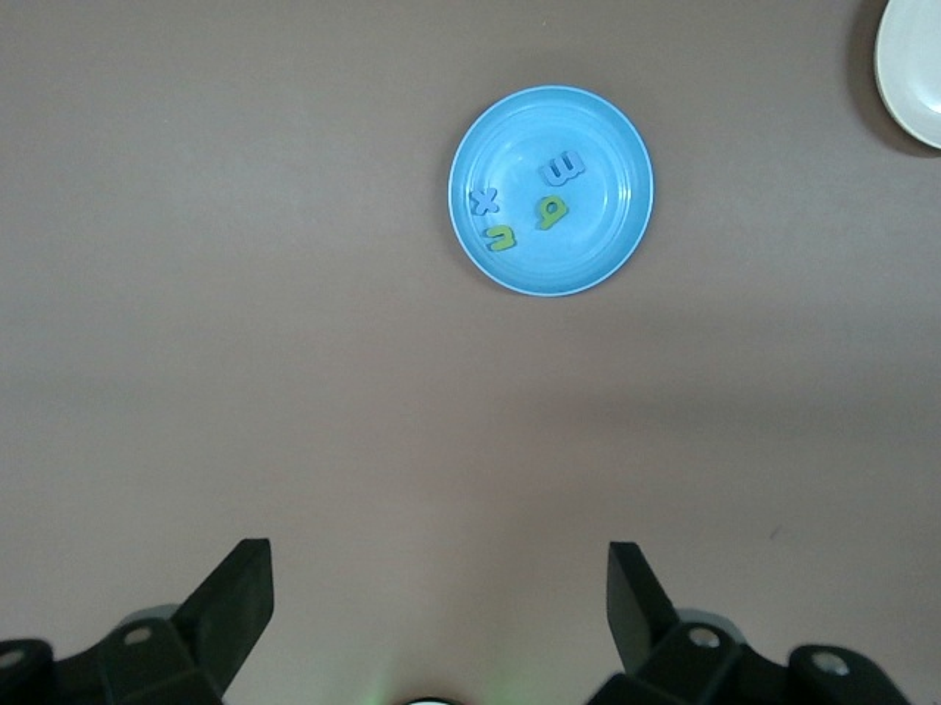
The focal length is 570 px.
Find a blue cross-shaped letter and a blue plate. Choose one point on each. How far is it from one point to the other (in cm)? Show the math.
Blue cross-shaped letter: pixel (481, 197), depth ≈ 56.9 cm
Blue plate: pixel (550, 184), depth ≈ 56.7 cm
Gap in the image plane ≈ 7.0 cm
Depth gap = 56.9 - 56.7 = 0.2 cm
Straight-line distance = √(gap in the image plane² + depth gap²) = √(7.0² + 0.2²) = 7.0 cm
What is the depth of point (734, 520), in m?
0.64
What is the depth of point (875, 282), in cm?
59.1
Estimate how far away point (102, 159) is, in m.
0.58
